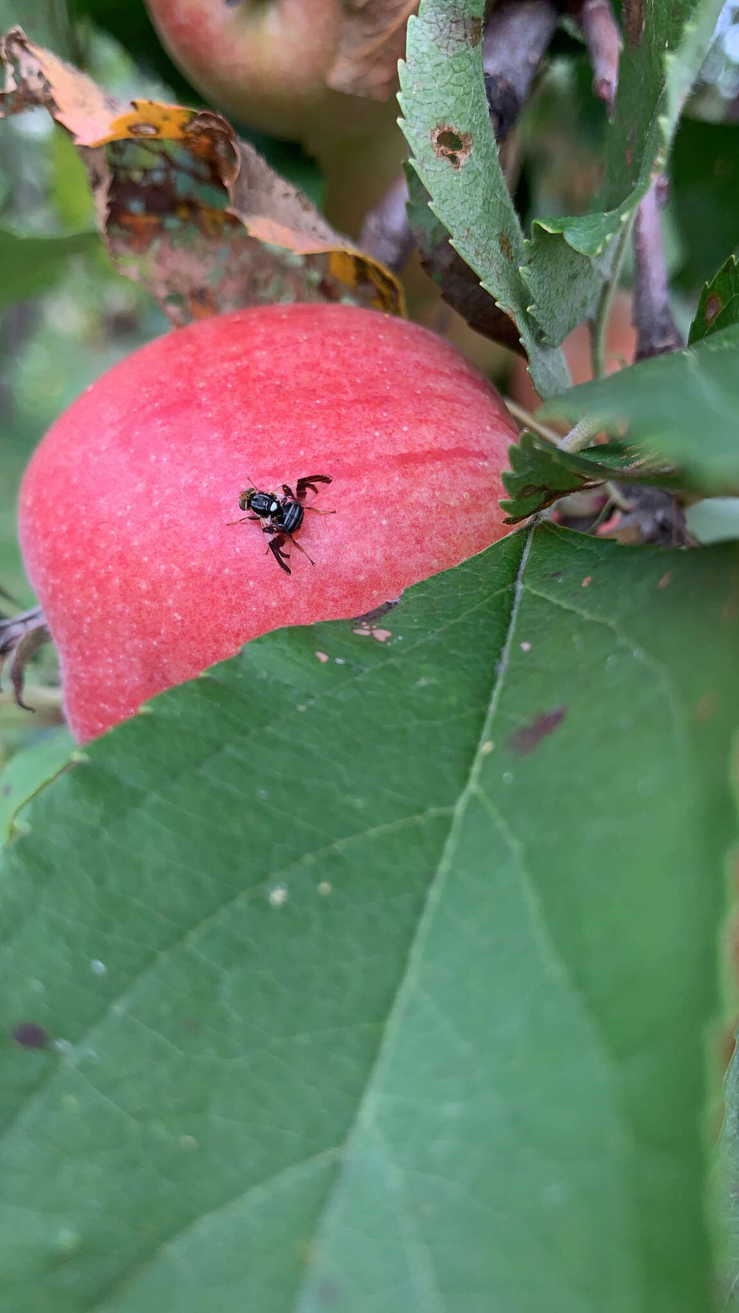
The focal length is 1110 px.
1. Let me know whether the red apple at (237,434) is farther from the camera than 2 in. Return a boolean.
True
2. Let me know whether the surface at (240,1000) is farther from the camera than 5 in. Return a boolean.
False
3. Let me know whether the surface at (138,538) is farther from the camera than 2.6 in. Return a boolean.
True
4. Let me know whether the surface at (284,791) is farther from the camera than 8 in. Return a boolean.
False
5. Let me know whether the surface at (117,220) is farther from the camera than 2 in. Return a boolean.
True
